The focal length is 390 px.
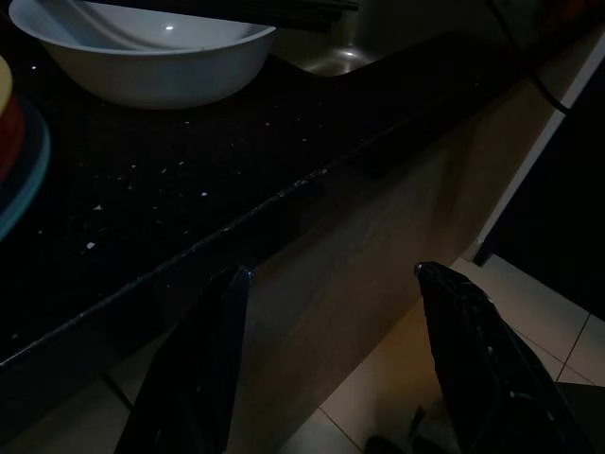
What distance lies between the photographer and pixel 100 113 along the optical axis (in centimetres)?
21.8

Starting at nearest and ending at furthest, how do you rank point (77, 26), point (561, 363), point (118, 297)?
point (118, 297), point (77, 26), point (561, 363)

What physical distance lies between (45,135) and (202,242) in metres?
0.106

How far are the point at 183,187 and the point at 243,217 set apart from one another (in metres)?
0.035

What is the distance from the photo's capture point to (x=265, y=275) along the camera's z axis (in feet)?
0.775

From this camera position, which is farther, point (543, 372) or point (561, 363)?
point (561, 363)

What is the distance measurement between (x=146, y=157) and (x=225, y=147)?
4.1 centimetres

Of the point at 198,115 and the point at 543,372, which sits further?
the point at 198,115

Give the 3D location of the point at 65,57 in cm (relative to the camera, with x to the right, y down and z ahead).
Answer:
(-12.7, -8.8, 19.5)

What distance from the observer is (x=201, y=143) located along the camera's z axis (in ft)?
0.679

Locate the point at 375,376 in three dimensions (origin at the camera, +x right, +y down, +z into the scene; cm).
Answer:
(17.5, 38.3, 93.3)

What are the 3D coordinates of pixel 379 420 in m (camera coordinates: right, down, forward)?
(0.172, 0.458, 0.865)

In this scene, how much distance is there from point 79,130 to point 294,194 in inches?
4.89

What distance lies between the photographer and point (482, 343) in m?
0.074

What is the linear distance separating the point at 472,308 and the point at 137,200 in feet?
0.490

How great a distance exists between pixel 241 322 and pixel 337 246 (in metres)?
0.213

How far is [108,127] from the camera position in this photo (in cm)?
20.9

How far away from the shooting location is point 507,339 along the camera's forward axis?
74mm

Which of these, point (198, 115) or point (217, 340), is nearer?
point (217, 340)

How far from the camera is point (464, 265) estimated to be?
4.254 ft

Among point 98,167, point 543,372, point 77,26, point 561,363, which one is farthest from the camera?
point 561,363

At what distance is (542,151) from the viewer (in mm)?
961

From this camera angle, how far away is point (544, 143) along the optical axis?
0.899m
